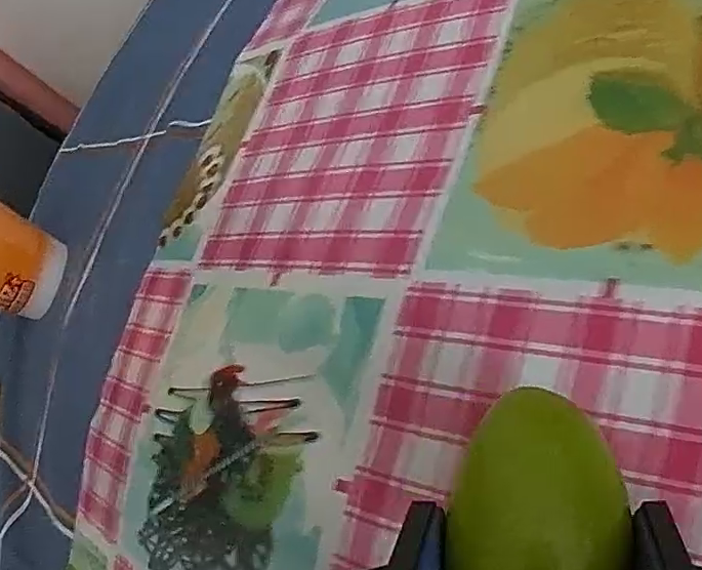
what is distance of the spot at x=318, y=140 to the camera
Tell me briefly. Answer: From where the picture was taken, the spot at x=318, y=140 is about 9.9 in away.
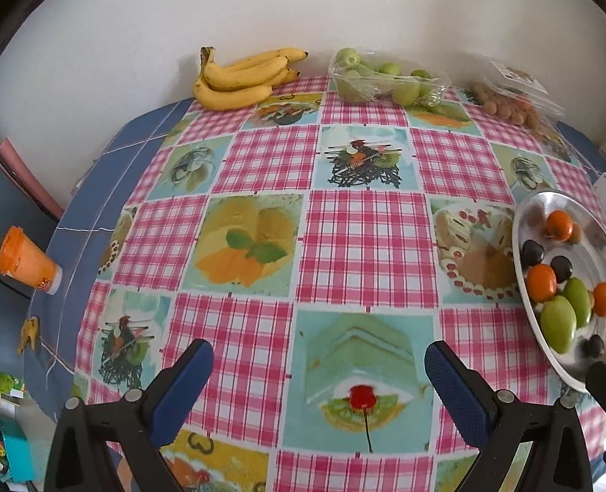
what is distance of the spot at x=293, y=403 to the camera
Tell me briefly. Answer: From where the picture was taken, the spot at x=293, y=403 is about 6.6 in away.
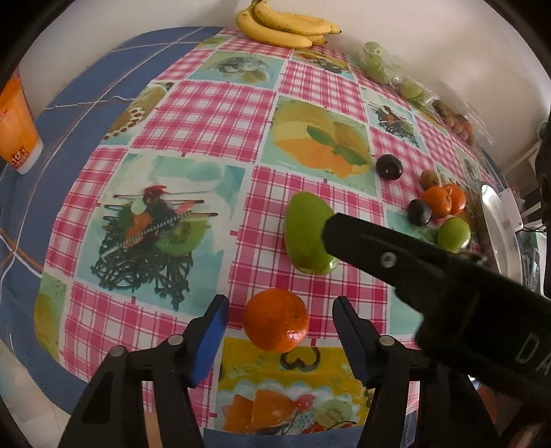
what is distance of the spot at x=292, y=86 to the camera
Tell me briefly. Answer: From where the picture was taken, the spot at x=292, y=86 is about 8.7 in away.
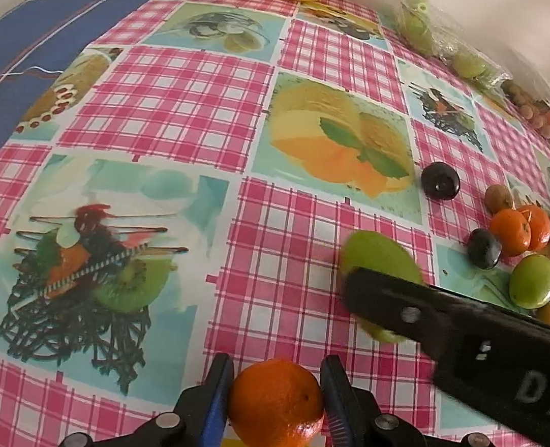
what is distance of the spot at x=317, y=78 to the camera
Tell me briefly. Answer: From where the picture was taken, the spot at x=317, y=78 is about 9.6 in away.
